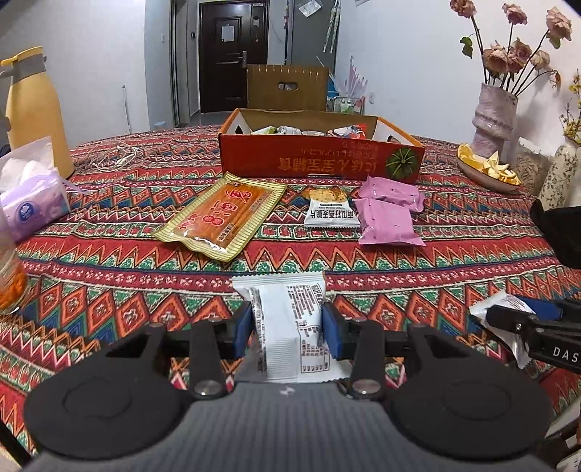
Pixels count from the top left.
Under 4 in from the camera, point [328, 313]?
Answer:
No
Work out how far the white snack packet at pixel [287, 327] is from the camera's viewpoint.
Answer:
About 13.1 cm.
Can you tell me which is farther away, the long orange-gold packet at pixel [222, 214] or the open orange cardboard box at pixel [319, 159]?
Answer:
The farther one is the open orange cardboard box.
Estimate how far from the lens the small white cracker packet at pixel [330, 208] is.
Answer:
That's 30.5 cm.
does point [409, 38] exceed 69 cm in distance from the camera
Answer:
Yes
